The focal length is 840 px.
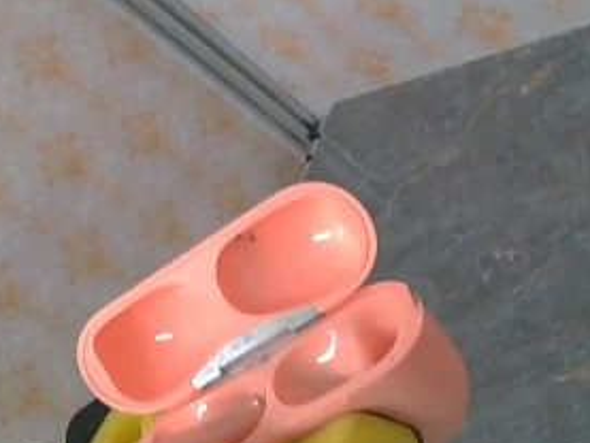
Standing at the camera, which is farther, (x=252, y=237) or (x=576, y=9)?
(x=576, y=9)

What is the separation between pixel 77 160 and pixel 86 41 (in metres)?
0.120

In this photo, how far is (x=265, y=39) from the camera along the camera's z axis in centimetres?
88.0

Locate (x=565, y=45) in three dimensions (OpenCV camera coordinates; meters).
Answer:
(0.227, -0.147, 0.704)

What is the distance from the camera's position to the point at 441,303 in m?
0.648

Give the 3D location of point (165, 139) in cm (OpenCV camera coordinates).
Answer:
(-13.5, -8.5, 87.7)

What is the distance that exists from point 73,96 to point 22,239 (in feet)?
0.492

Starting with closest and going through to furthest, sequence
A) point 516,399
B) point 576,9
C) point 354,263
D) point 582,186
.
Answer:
point 354,263
point 516,399
point 582,186
point 576,9

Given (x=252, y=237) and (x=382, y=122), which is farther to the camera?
(x=382, y=122)

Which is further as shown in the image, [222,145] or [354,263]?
[222,145]

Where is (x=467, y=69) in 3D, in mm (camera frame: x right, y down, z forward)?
(162, -142, 786)

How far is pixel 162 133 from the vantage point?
2.873 ft

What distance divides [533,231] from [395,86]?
29.1 centimetres

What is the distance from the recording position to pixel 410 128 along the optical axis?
801 millimetres

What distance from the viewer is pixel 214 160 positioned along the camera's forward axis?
0.915 metres

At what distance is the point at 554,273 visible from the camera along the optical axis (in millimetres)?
583

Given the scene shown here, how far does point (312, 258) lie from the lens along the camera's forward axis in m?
0.143

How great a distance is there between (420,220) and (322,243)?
0.586 meters

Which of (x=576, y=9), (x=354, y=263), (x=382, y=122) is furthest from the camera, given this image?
(x=382, y=122)

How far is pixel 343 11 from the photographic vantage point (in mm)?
797

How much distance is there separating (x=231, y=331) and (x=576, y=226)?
0.497m

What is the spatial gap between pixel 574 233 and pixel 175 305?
1.624ft

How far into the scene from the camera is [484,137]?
28.13 inches
